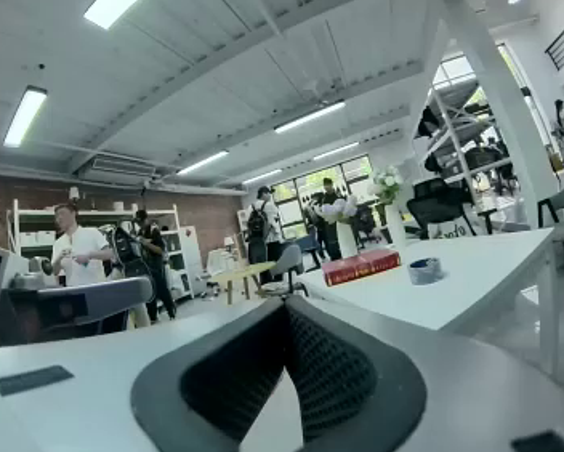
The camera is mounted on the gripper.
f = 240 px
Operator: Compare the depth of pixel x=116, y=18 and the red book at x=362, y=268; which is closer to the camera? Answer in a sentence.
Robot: In this photo, of pixel x=116, y=18 and the red book at x=362, y=268, the one closer to the camera is the red book at x=362, y=268.
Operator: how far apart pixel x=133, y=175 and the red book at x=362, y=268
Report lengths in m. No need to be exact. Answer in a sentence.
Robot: Measured in 3D, the distance from pixel x=133, y=175 to the red book at x=362, y=268 is 4.6 metres.
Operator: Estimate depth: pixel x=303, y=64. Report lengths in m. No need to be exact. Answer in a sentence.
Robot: Pixel x=303, y=64 sits 2.4 metres from the camera.
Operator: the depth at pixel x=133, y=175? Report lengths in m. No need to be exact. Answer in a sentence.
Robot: Pixel x=133, y=175 is at a depth of 4.1 metres.
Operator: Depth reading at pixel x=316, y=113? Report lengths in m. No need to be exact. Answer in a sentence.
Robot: The picture puts pixel x=316, y=113 at a depth of 3.3 metres.
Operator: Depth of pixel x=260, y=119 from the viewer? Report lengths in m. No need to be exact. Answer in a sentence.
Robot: Seen from the camera, pixel x=260, y=119 lies at a depth of 3.9 metres.
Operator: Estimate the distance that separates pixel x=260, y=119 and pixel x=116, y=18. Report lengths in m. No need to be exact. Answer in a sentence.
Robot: The distance from pixel x=260, y=119 to pixel x=116, y=18 is 3.0 metres.
